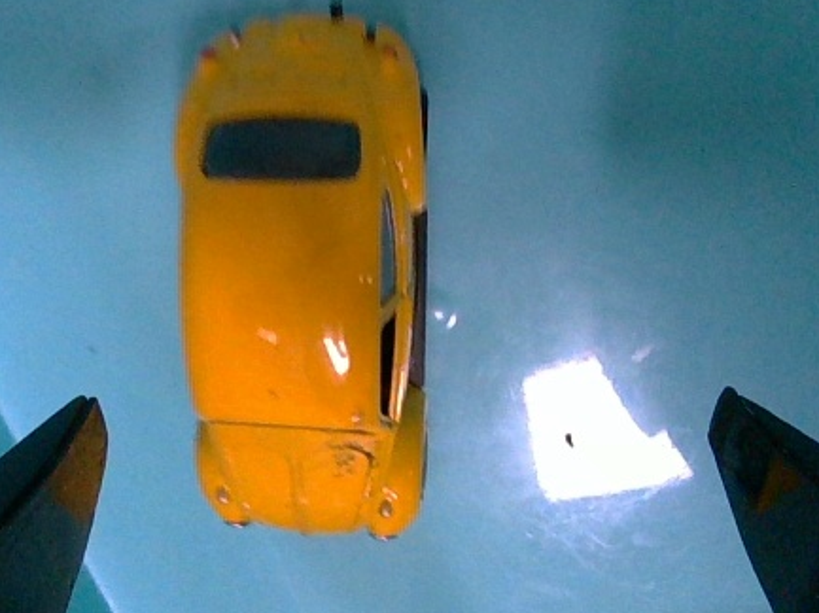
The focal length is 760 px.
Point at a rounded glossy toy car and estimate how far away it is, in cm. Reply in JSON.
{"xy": [301, 120], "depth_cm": 12.2}
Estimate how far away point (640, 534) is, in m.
0.166
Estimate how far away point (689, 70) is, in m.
0.138
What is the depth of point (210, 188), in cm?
12.1
